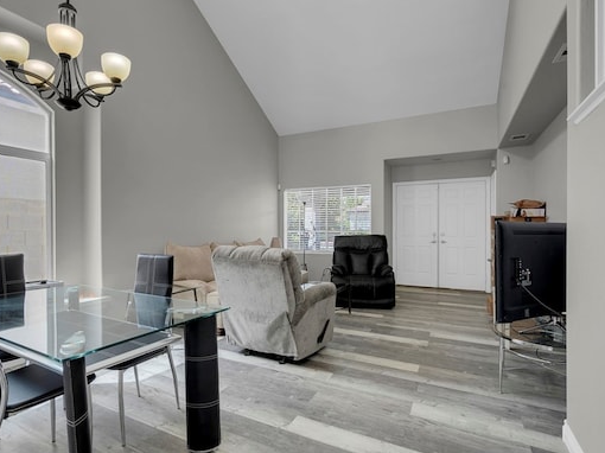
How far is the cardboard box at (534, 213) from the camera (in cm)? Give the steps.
Opposite edges: (520, 213), (545, 212)
Real size ≈ 30.3 cm
Size in the image = sqrt((545 - 520)^2 + (213 - 212)^2) = 25 px
Focal length ≈ 340 px
Depth = focal length * real size / size in the image = 340 * 30.3 / 25 = 412.1 cm
